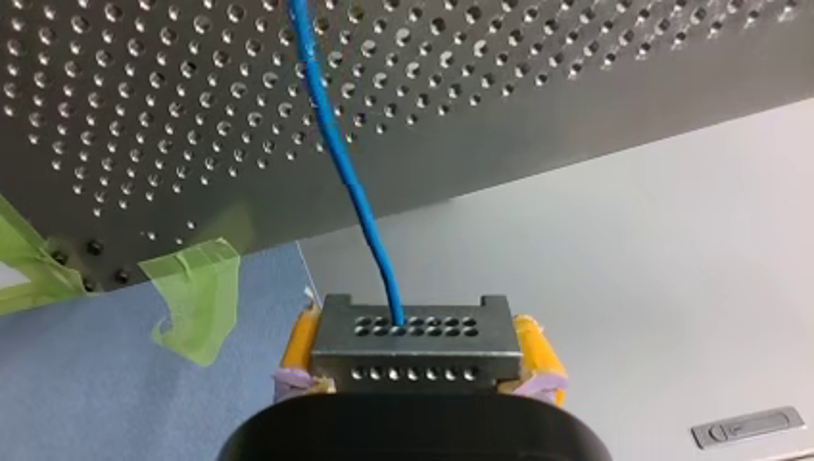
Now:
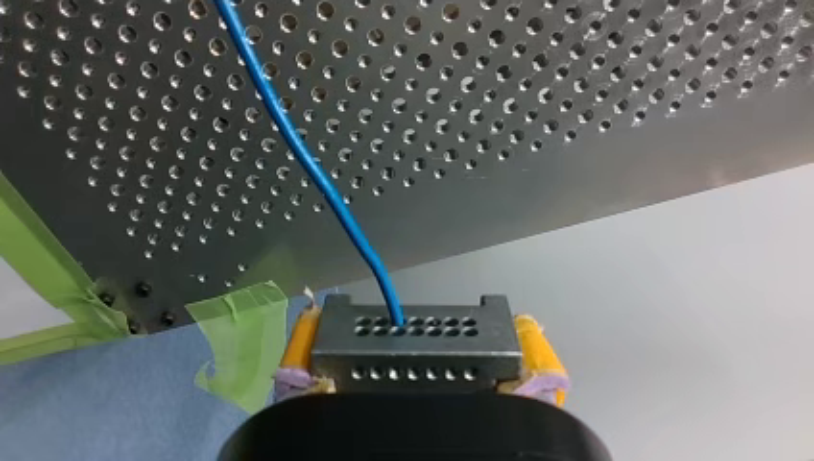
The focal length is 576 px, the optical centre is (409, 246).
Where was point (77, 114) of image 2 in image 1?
[14, 71]
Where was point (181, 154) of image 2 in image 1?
[120, 110]
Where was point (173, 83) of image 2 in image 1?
[106, 38]
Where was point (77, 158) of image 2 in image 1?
[16, 115]
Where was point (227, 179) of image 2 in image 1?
[168, 135]
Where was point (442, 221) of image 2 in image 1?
[387, 177]
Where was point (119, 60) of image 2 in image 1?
[51, 15]
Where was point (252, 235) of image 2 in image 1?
[198, 192]
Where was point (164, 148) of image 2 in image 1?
[103, 105]
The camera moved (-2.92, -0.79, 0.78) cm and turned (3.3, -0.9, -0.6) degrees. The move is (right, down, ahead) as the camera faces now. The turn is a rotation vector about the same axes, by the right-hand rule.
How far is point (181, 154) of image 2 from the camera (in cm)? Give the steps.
Same point in image 1: (120, 110)
Lens distortion: small
Corrected for the turn = (120, 110) rotated by (-3.3, 0.9, 0.6) degrees = (136, 143)
Disparity in x = 136 − 181 = -45 px
Pixels from centre = 136 − 409 = -273 px
Depth = (focal length × move right − pixels from centre × move ahead) / disparity = (576 × (-2.92) − (-273) × 0.78) / (-45) = (-1681.92 − (-212.94)) / (-45) = -1468.98 / (-45) = 32.6 cm
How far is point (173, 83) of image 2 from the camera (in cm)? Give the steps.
Same point in image 1: (106, 38)
Lens distortion: small
Corrected for the turn = (106, 38) rotated by (-3.3, 0.9, 0.6) degrees = (125, 73)
Disparity in x = 125 − 173 = -48 px
Pixels from centre = 125 − 409 = -284 px
Depth = (focal length × move right − pixels from centre × move ahead) / disparity = (576 × (-2.92) − (-284) × 0.78) / (-48) = (-1681.92 − (-221.52)) / (-48) = -1460.4 / (-48) = 30.4 cm
